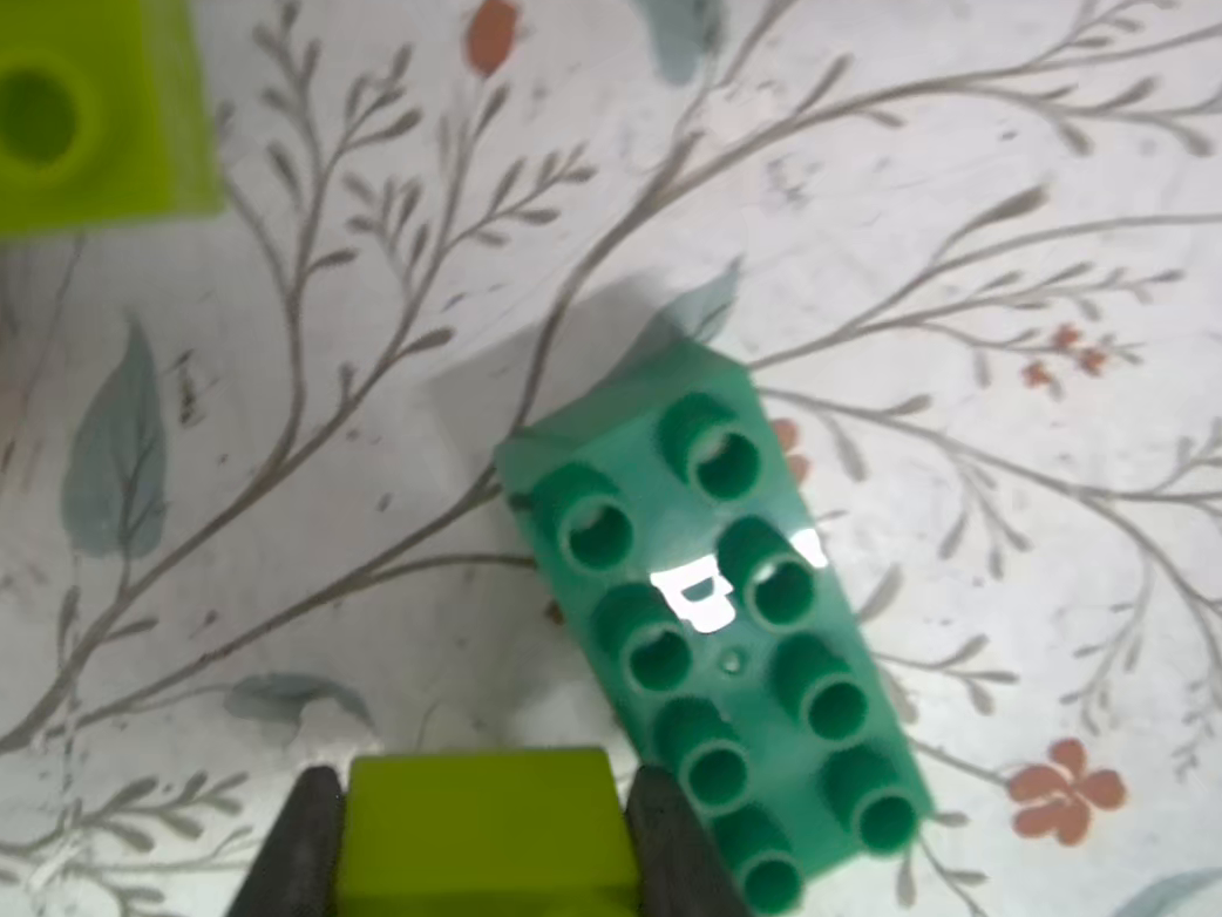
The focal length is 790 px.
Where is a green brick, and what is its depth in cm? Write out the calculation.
Location: (718, 640)
Endpoints: (602, 687), (838, 578)
Size in pixels = √((838 - 602)² + (687 - 578)²) = 260 px
Physical size ≈ 3.1 cm
Depth = focal length × physical size / size in pixels = 790 × 3.1 / 260 = 9.4 cm
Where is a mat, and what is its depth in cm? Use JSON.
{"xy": [1132, 153], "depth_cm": 10.6}
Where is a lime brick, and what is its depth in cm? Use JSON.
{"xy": [481, 865], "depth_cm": 7.5}
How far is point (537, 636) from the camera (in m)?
0.113
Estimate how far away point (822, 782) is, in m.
0.097
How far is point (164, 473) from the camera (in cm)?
10.7
